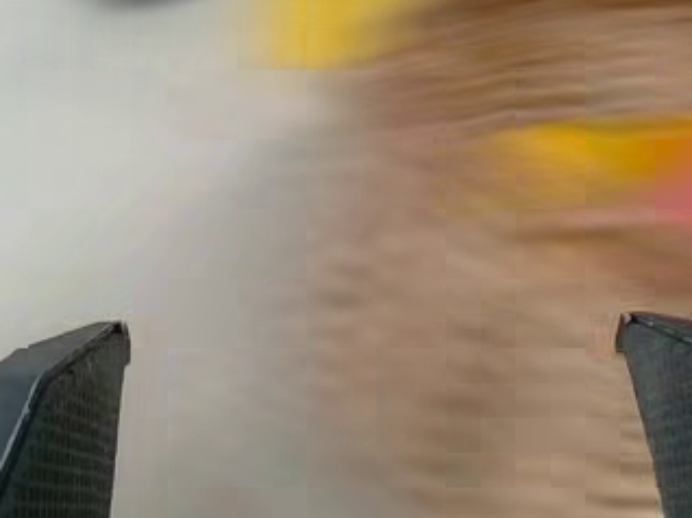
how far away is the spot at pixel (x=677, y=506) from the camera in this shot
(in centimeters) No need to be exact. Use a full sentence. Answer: The spot at pixel (x=677, y=506) lies at roughly 9 cm from the camera.
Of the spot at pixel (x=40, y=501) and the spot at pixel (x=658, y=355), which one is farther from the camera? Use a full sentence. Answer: Of the spot at pixel (x=658, y=355) and the spot at pixel (x=40, y=501), the one sitting further away is the spot at pixel (x=658, y=355).
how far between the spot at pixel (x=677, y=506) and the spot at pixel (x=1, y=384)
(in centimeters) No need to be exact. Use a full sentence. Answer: distance from the spot at pixel (x=677, y=506) to the spot at pixel (x=1, y=384) is roughly 7 cm
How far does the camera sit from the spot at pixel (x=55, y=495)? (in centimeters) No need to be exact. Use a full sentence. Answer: The spot at pixel (x=55, y=495) has a depth from the camera of 7 cm.
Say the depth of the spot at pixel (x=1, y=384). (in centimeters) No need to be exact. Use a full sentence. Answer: Seen from the camera, the spot at pixel (x=1, y=384) lies at a depth of 7 cm.
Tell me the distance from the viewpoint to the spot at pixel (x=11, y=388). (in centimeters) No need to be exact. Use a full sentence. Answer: Along the camera's viewing axis, the spot at pixel (x=11, y=388) is 7 cm out.
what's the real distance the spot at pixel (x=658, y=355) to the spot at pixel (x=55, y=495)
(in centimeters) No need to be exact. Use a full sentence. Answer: A string stretched from the spot at pixel (x=658, y=355) to the spot at pixel (x=55, y=495) would measure 6 cm.
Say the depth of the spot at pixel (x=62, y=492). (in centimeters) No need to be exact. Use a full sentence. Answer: The depth of the spot at pixel (x=62, y=492) is 7 cm.
